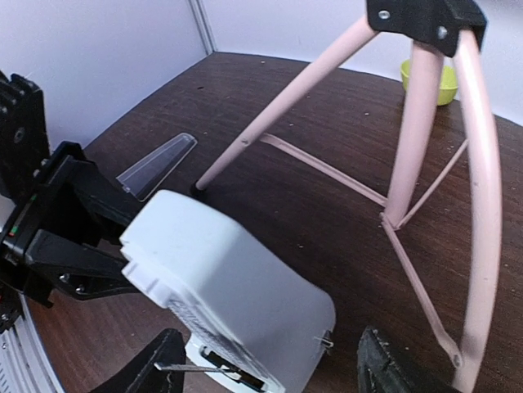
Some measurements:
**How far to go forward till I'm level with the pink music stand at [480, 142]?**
The pink music stand at [480, 142] is 2.4 cm ahead.

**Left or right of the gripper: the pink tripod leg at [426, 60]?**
right

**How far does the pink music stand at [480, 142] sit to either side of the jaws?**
About 8.3 cm right.

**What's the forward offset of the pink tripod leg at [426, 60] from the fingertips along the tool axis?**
About 6.6 cm, forward only.

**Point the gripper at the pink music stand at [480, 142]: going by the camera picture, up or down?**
Head up to aim at the pink music stand at [480, 142].

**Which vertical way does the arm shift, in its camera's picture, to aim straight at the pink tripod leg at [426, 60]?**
Needs to go up.

